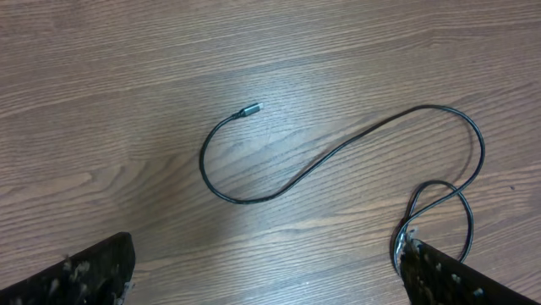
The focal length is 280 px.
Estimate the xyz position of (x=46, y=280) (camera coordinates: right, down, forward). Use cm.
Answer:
(-5.0, 2.8, 6.1)

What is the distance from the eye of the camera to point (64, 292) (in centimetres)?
6.4

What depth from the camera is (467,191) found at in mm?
401

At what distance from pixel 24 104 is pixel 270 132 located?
0.965 feet

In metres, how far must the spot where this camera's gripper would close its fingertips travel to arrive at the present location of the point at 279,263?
0.291

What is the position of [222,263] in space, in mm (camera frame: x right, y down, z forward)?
(-63, 143, 354)

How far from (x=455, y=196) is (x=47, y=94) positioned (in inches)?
21.93

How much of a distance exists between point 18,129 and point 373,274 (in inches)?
19.15

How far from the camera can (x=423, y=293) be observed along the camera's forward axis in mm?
84

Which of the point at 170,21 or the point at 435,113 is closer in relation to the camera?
the point at 170,21

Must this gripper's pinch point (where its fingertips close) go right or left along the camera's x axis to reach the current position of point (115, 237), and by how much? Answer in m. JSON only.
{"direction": "left", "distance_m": 0.048}

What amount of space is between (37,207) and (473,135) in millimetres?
589

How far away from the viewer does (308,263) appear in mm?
370

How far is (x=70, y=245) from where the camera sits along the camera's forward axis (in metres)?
0.328

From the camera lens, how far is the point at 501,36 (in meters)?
0.406

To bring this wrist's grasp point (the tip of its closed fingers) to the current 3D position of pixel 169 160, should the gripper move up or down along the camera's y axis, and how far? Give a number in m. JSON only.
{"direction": "up", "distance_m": 0.024}

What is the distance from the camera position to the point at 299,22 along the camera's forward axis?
36.5 centimetres

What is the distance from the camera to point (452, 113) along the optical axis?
0.397 metres

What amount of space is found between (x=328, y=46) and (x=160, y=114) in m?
0.238

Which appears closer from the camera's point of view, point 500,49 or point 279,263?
point 279,263

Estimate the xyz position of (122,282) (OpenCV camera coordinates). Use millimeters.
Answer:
(-48, 42, 88)

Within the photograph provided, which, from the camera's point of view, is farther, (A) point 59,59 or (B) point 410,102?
(B) point 410,102

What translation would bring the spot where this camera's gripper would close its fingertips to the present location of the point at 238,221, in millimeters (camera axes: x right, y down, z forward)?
(-42, 55, 261)

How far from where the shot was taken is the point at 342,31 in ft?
1.223

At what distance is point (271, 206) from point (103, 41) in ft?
0.959
